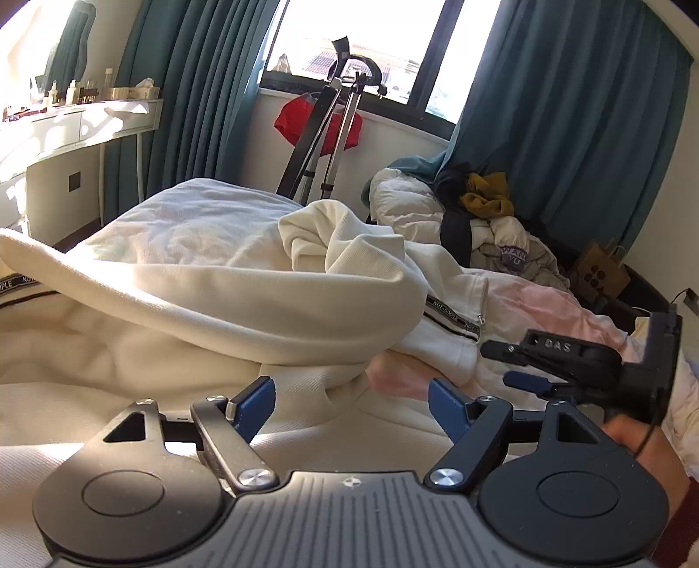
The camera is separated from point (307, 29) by 1.21 meters.
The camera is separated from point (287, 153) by 1.44 meters.
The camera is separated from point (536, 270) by 1.10 meters.
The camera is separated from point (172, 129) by 1.28 meters.
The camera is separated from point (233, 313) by 0.23 meters.
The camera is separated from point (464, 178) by 1.21 meters.
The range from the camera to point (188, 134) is 1.32 meters.
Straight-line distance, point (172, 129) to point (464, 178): 1.41 meters.
